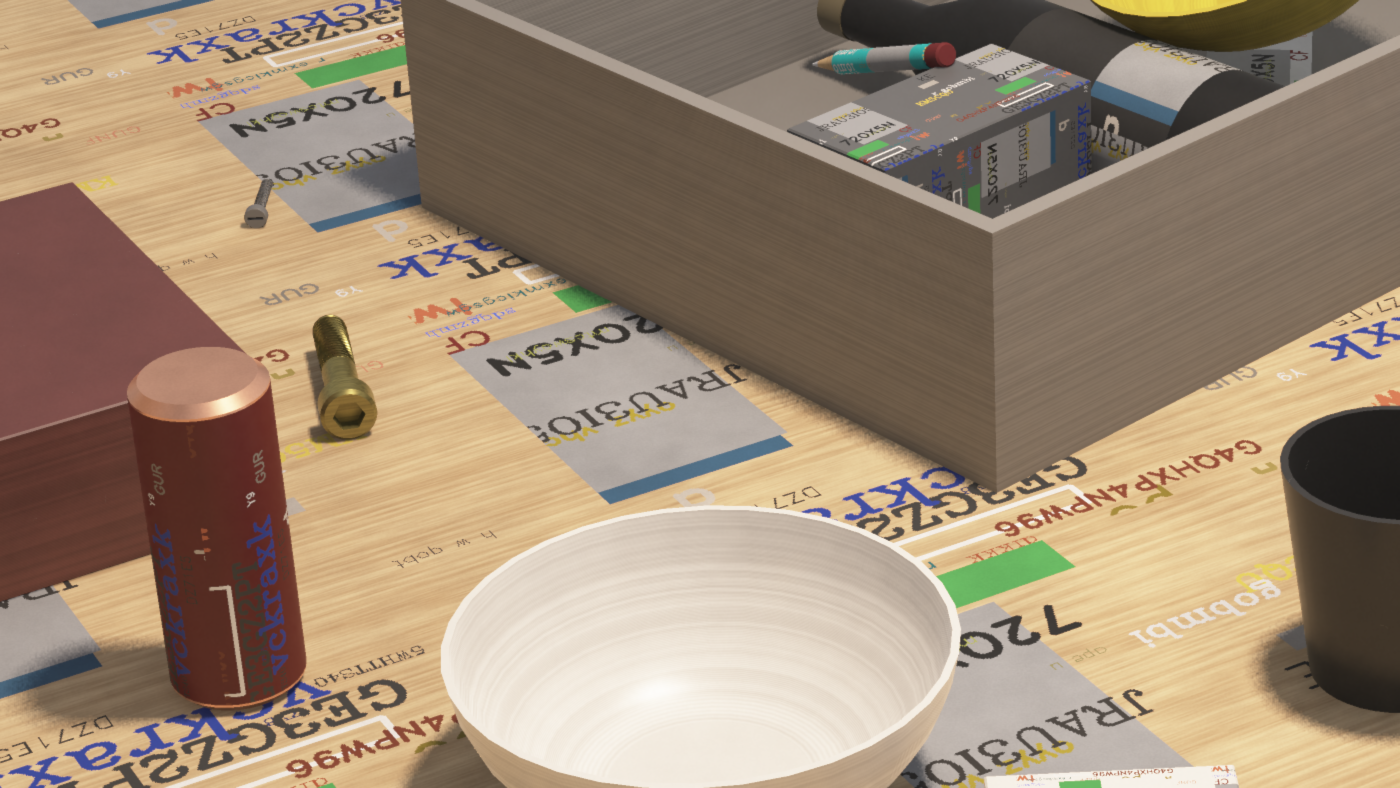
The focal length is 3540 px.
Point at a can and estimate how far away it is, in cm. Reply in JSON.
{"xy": [218, 526], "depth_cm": 131.2}
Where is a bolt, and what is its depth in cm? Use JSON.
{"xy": [258, 209], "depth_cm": 172.4}
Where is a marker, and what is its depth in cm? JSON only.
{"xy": [890, 58], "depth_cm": 169.0}
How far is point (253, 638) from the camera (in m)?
1.338
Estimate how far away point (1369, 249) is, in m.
1.584
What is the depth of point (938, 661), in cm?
127.2
